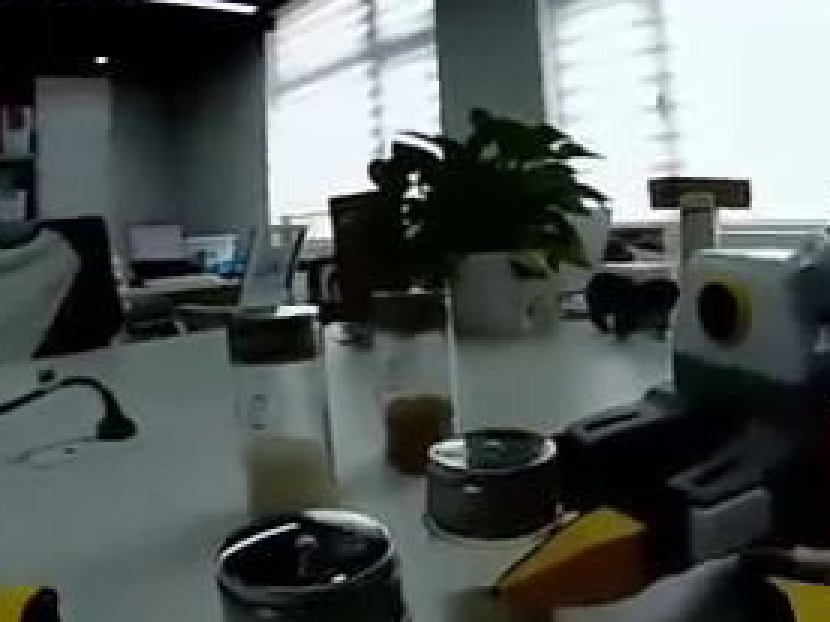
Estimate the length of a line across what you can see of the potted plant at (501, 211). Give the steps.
Actual size ≈ 32.5 cm
Edge pixels: (469, 134), (545, 317)
Size in pixels = √((545 − 469)² + (317 − 134)²) = 198 px
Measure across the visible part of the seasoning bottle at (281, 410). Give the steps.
Actual size ≈ 4.8 cm
Edge pixels: (239, 416), (326, 405)
Size in pixels = √((326 − 239)² + (416 − 405)²) = 88 px
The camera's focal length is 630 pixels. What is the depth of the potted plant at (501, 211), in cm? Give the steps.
Depth = focal length × actual size ÷ size in pixels = 630 × 32.5 ÷ 198 = 103.4 cm
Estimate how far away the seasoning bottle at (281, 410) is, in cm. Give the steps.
Depth = focal length × actual size ÷ size in pixels = 630 × 4.8 ÷ 88 = 34.4 cm
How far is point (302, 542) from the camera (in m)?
0.142
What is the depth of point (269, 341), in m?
0.324
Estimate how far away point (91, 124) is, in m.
4.617
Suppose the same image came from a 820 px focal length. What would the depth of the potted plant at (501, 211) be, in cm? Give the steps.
Depth = focal length × actual size ÷ size in pixels = 820 × 32.5 ÷ 198 = 134.6 cm
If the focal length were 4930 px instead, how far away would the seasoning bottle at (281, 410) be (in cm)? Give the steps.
Depth = focal length × actual size ÷ size in pixels = 4930 × 4.8 ÷ 88 = 268.9 cm
